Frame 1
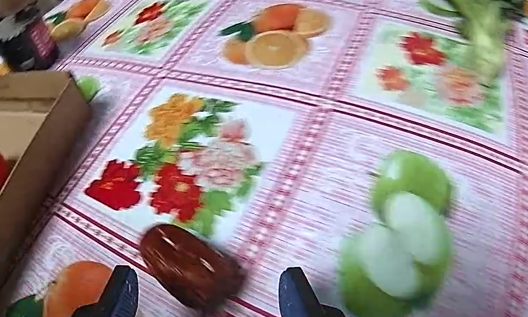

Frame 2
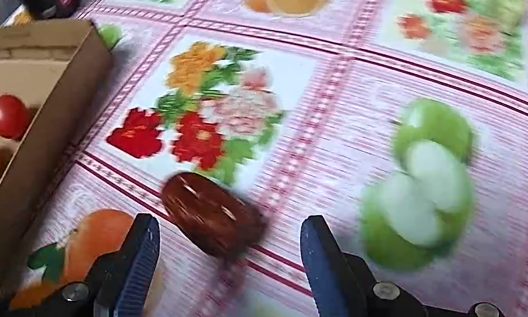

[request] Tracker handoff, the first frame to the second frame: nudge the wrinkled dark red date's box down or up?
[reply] Up
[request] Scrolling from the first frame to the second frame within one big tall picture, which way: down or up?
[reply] Down
